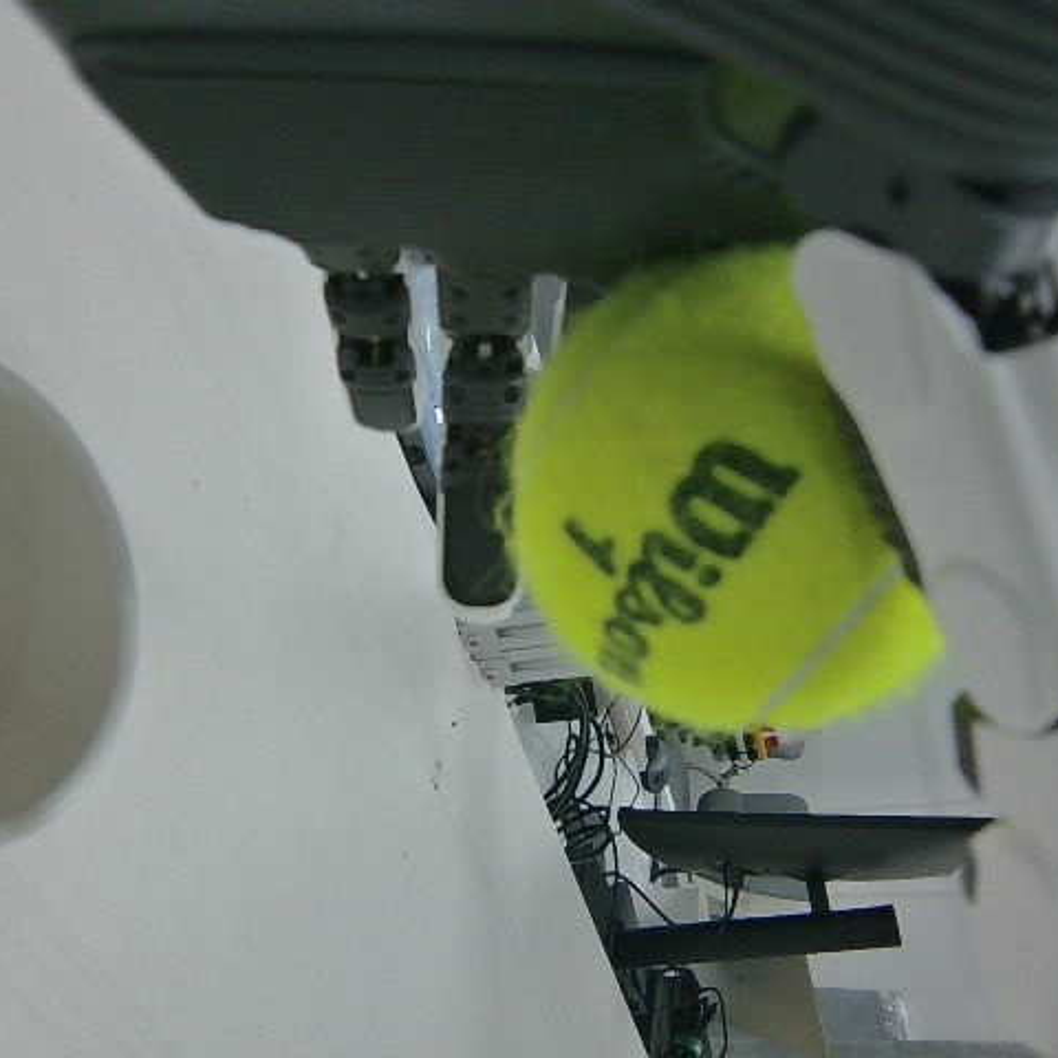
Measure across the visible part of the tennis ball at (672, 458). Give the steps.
True size: about 5.3 cm
Endpoints: (608, 296), (779, 728)
Size in pixels = sqrt((779 - 608)^2 + (728 - 296)^2) = 465 px
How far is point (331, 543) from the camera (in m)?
0.535
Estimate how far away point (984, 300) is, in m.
0.073
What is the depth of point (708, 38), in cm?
6.6
